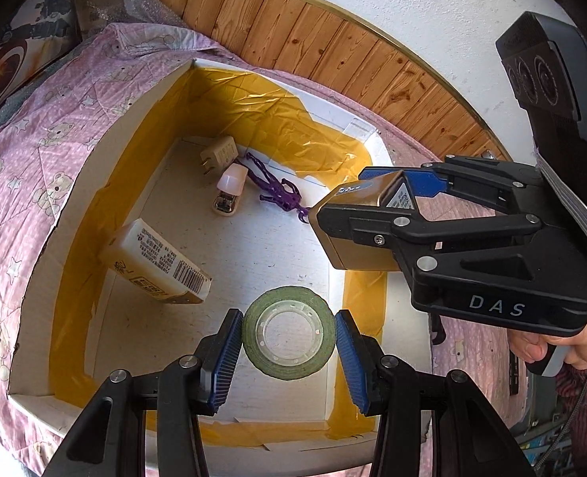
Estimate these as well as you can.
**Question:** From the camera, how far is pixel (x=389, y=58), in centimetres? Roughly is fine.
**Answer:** 44 centimetres

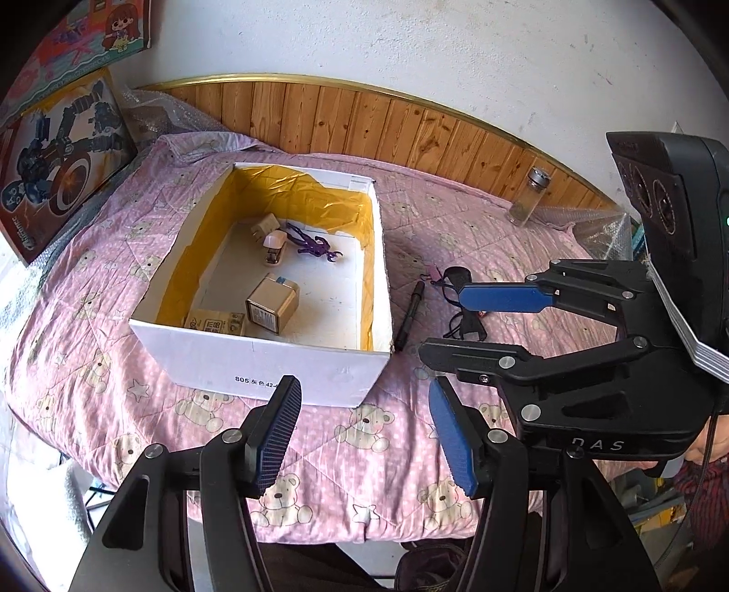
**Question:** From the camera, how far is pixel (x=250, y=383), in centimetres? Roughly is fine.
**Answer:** 25 centimetres

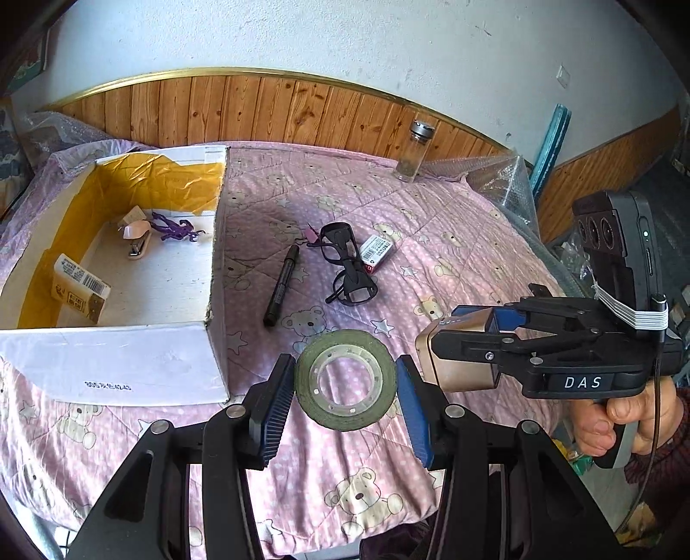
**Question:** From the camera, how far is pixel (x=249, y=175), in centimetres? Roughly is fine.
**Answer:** 50 centimetres

